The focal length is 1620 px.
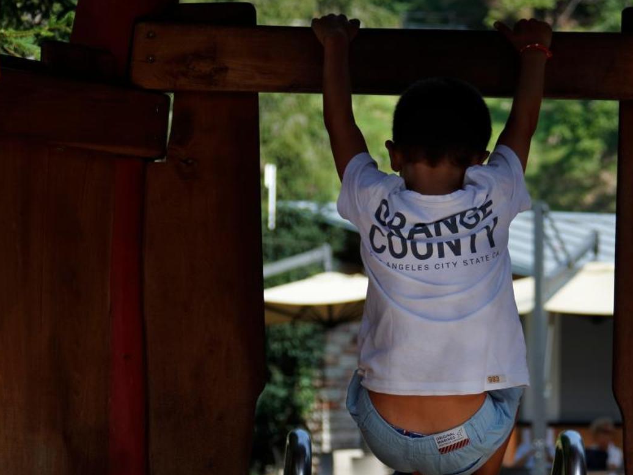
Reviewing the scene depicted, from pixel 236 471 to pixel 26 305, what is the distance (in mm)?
875

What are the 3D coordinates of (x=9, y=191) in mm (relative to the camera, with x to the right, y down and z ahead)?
(-885, -131, 4754)

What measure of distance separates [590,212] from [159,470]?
28.2m

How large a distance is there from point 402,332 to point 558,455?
147 centimetres

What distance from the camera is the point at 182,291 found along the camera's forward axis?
514 cm

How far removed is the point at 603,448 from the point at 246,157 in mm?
12555

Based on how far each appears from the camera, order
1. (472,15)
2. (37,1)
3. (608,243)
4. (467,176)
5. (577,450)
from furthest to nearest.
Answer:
1. (472,15)
2. (608,243)
3. (37,1)
4. (577,450)
5. (467,176)

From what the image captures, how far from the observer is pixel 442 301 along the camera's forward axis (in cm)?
457

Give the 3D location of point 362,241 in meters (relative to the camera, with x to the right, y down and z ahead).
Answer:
(0.14, 0.01, 4.80)

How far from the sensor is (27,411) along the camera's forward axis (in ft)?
15.6

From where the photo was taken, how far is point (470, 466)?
4.63m

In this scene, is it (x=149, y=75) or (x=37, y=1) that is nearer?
(x=149, y=75)

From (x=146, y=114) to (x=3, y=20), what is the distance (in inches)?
187

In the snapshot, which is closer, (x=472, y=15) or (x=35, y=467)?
(x=35, y=467)

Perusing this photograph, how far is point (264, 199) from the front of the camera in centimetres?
2322

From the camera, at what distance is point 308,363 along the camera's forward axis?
22.9 metres

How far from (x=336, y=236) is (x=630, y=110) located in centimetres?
1968

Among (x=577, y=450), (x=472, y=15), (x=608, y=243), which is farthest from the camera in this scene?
(x=472, y=15)

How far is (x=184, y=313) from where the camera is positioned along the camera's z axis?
5.14 m

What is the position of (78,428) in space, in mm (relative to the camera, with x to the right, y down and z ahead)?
(-713, 573, 4904)

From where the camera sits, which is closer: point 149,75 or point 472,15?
point 149,75

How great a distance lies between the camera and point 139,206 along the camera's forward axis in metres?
5.18

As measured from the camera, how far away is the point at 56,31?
9184 mm
